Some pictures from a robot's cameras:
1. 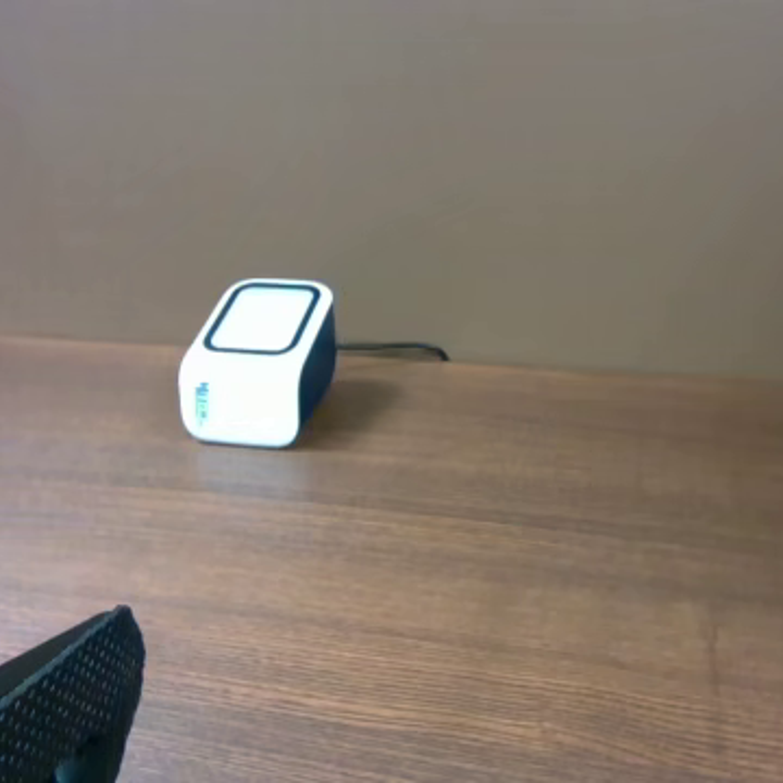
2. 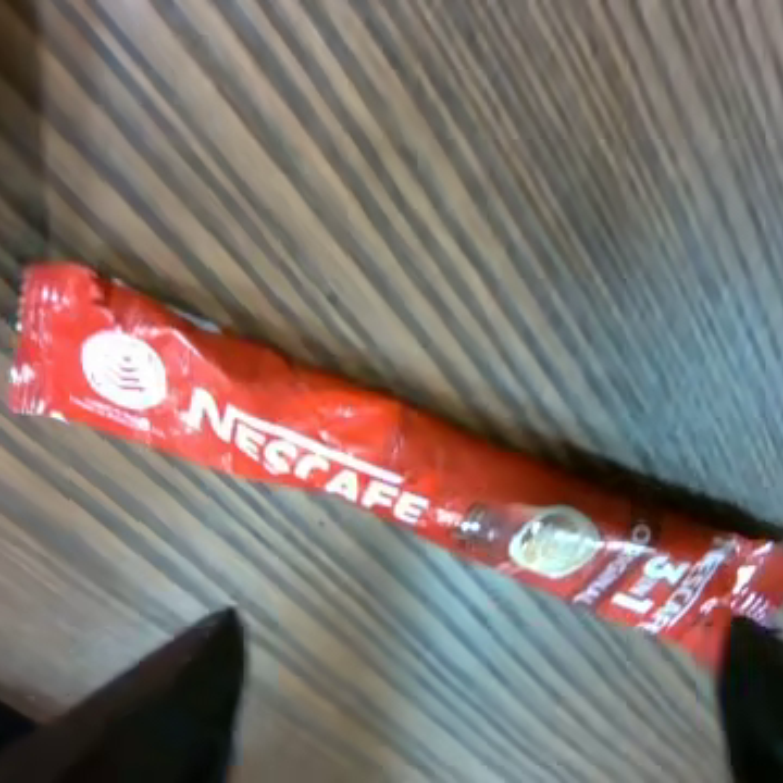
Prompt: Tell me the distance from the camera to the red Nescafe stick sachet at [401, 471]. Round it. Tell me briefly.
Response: Close to 5in.

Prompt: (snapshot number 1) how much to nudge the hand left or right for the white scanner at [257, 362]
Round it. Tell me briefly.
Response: 6in left.

